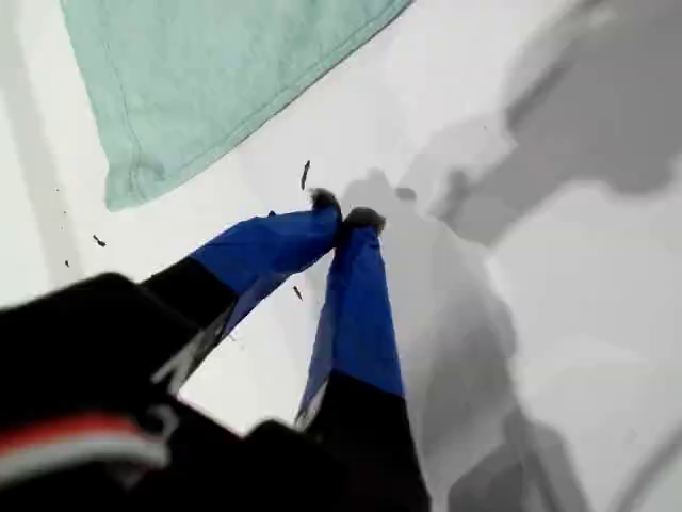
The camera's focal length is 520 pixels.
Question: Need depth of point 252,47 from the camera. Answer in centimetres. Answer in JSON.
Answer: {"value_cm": 19.5}

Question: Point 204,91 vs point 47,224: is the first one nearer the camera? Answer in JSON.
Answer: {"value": true}

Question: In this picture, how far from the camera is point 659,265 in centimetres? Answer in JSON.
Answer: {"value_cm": 13.1}

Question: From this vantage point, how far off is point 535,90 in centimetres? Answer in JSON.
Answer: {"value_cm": 14.2}

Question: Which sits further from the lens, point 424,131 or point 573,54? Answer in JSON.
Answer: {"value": "point 424,131"}

